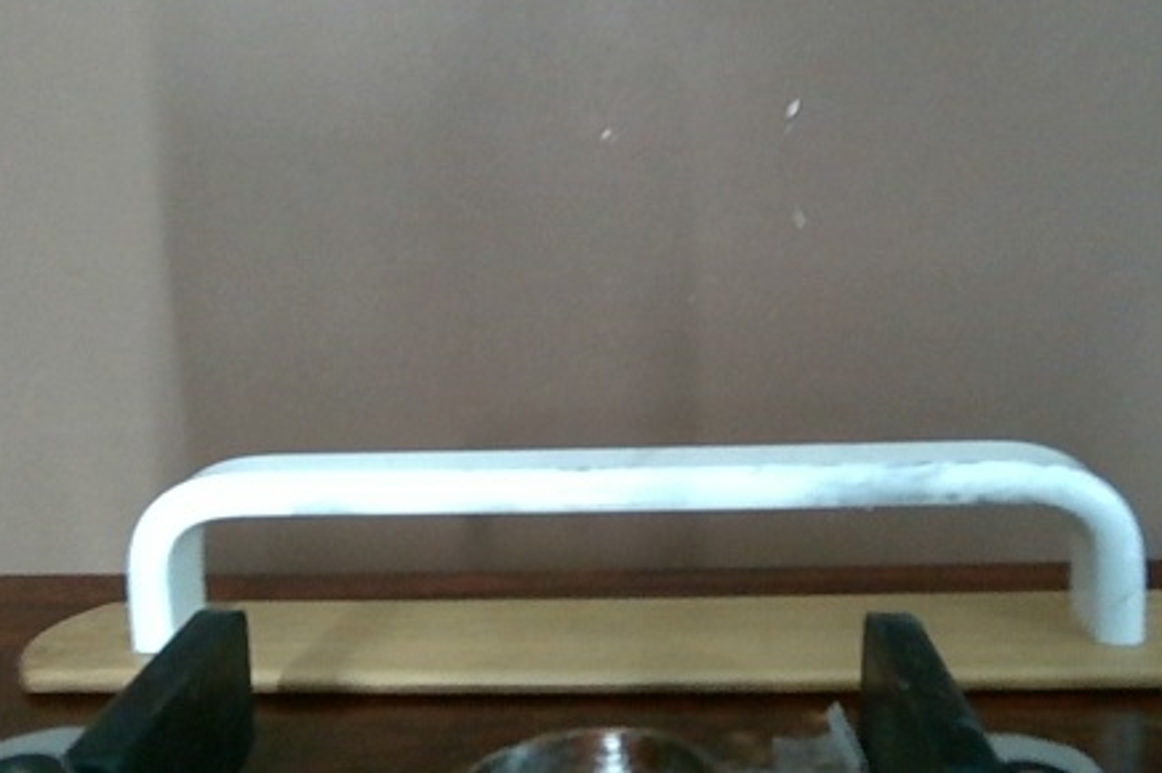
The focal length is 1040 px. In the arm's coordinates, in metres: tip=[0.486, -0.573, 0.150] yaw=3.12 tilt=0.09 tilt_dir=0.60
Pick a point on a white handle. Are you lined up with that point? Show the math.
White handle: pixel (638, 483)
Where the gripper would land: (621, 408)
Error right in the image: about 0.012 m
Error up in the image: about 0.015 m (measured in the arm's xy plane; from this camera angle, the point appears below the landing spot)
Image right, in the arm's axes = (cos(yaw), sin(yaw)) = (cos(3.12), sin(3.12)) = (-1.000, 0.022)
Image up, in the arm's axes = (-sin(yaw), cos(yaw)) = (-0.022, -1.000)
Move = error right * image right + error up * image up = 0.012 * (-1.000, 0.022) + 0.015 * (-0.022, -1.000) = (-0.012, -0.015) m
Goal = tip + move = (0.486, -0.573) + (-0.012, -0.015) = (0.474, -0.588) m
Distance to move = sqrt((-0.012)^2 + (-0.015)^2) = 0.019 m
Lined up (within 0.02 m)? 0.019 < 0.02, so yes
